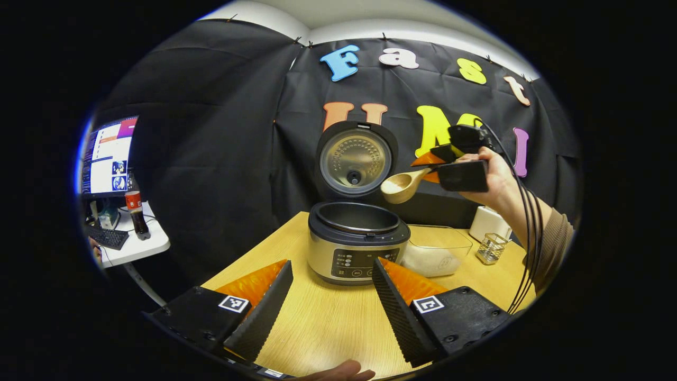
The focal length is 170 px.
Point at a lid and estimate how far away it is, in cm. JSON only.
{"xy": [358, 144], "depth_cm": 38.1}
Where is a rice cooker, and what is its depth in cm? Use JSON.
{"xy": [360, 232], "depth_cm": 26.2}
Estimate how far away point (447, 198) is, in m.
0.619
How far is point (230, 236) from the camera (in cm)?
70.1
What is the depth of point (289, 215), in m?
0.844
